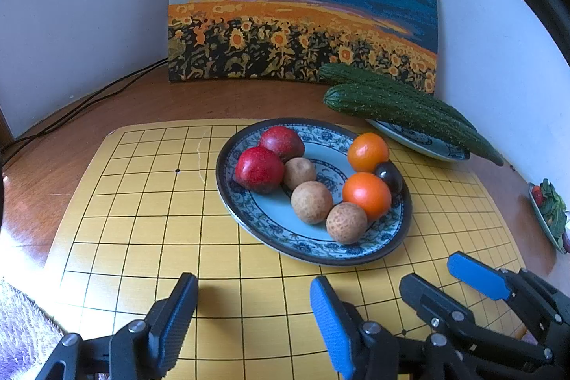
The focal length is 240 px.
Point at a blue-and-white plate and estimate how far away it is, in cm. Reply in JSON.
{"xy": [268, 217], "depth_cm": 15.0}
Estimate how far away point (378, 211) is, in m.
0.135
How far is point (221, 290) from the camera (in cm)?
12.5
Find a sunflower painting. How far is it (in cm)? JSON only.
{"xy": [250, 13], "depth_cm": 25.7}
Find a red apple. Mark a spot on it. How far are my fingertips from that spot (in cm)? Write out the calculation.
Where the fingertips would meet: at (252, 279), depth ~ 13.1 cm
Red apple: at (259, 171), depth ~ 14.3 cm
Forward = object depth - fingertip depth = 14.3 - 13.1 = 1.2 cm
Right of the fingertips ~ 0.5 cm
Down from the fingertips ~ -6.2 cm
Straight-line distance = sqrt(forward**2 + right**2 + down**2) = sqrt(1.2**2 + 0.5**2 + (-6.2)**2) = 6.3 cm
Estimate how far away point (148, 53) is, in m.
0.321
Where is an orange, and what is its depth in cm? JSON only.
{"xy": [369, 150], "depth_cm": 16.2}
